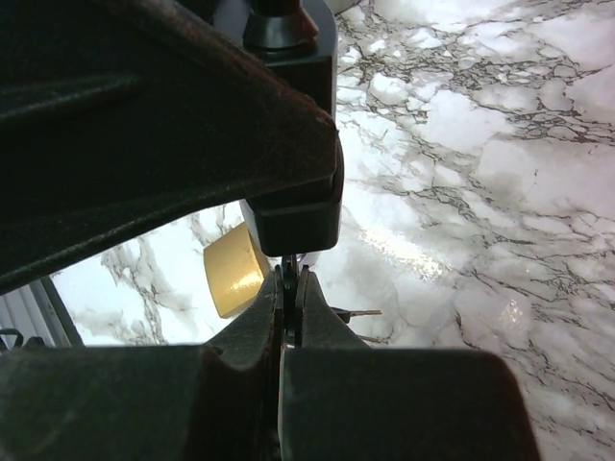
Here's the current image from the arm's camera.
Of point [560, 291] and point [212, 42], point [560, 291] is lower.
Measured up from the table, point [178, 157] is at 20.7 cm.
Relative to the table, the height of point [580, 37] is 0.0 cm.
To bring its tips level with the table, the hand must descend 11.8 cm.
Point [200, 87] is 21.3 cm above the table.
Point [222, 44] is 21.4 cm above the table.
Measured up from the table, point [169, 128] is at 21.2 cm.
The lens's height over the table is 24.3 cm.
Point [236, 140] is 20.3 cm above the table.
